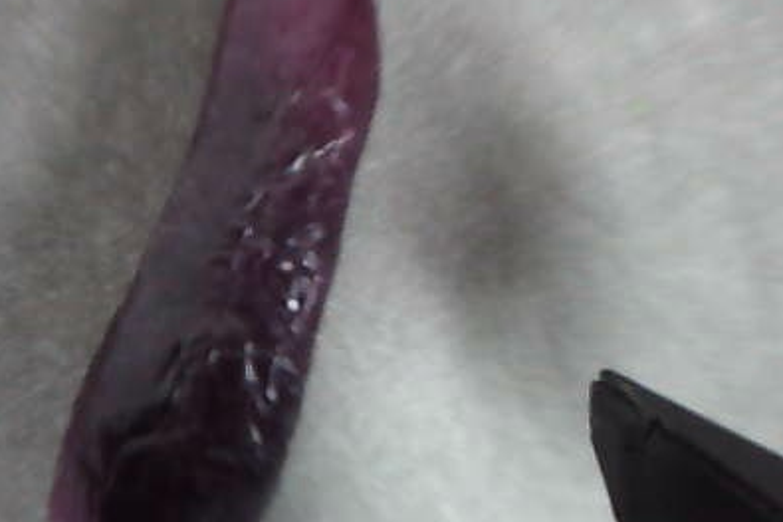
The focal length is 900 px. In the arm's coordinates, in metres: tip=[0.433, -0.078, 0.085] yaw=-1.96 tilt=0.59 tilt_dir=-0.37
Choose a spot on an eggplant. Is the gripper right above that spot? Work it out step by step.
Eggplant: at (238, 262)
Going straight down, the gripper lands at: (294, 413)
Error right in the image ≈ -0.010 m
Error up in the image ≈ 0.027 m
Image right, in the arm's axes = (cos(yaw), sin(yaw)) = (cos(-1.96), sin(-1.96)) = (-0.379, -0.925)
Image up, in the arm's axes = (-sin(yaw), cos(yaw)) = (0.925, -0.379)
Move = error right * image right + error up * image up = -0.010 * (-0.379, -0.925) + 0.027 * (0.925, -0.379) = (0.029, -0.001) m
Target = tip + move = (0.433, -0.078) + (0.029, -0.001) = (0.462, -0.079) m
Distance to move = sqrt(0.029^2 + (-0.001)^2) = 0.029 m
Lined up (within 0.02 m)? 0.029 >= 0.02, so no
